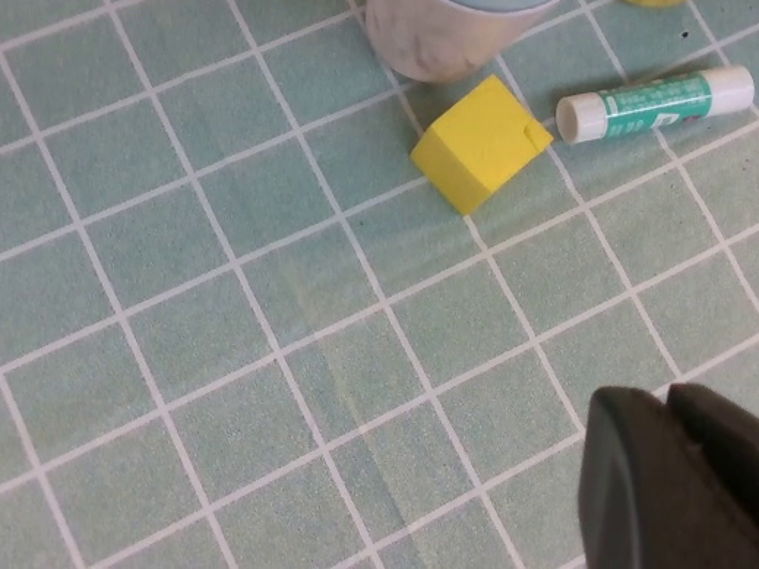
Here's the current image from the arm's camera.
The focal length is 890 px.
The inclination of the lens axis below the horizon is 74 degrees.
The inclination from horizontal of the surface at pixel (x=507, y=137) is 2 degrees.
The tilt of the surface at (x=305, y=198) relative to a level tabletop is 0 degrees.
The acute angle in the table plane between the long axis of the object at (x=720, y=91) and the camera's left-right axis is 15 degrees.
